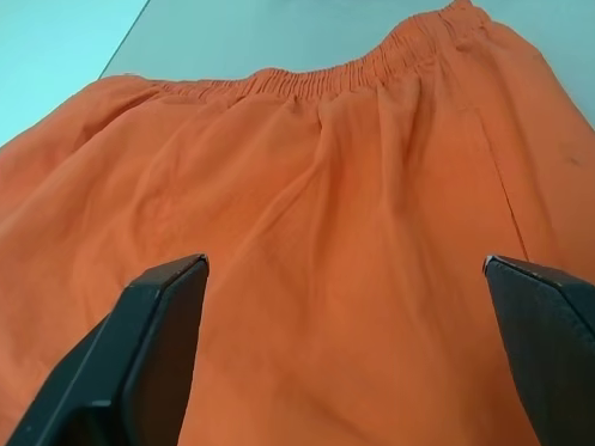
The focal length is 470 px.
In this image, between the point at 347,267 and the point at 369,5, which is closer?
the point at 347,267

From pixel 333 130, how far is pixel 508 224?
3.93 inches

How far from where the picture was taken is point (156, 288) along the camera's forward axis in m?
0.077

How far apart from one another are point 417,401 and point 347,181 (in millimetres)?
107

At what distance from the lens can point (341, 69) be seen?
0.276 m

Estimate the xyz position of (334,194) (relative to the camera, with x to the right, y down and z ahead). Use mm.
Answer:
(17, -13, 223)

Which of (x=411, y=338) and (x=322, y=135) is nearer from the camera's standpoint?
(x=411, y=338)

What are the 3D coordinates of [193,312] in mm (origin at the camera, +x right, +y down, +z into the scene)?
(-20, 17, 91)

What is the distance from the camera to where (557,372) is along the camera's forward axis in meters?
0.074

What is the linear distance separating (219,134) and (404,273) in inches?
6.17

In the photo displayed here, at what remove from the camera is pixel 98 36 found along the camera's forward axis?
1.567 ft

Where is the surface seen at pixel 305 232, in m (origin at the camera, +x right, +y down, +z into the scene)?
(0.004, 0.005, 0.218)

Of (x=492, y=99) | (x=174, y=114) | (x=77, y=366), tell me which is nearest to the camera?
(x=77, y=366)

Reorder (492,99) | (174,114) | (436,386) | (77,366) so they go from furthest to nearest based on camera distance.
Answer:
(174,114) → (492,99) → (436,386) → (77,366)

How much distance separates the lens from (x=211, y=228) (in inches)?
9.65

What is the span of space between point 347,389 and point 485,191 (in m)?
0.095

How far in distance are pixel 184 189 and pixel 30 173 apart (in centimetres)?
13.8

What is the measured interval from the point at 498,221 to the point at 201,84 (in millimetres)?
237

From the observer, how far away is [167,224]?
0.261m

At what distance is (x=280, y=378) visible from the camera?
0.185 metres

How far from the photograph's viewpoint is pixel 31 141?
0.345 meters

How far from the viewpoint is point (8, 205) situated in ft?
1.050

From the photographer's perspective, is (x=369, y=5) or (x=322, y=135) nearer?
(x=322, y=135)
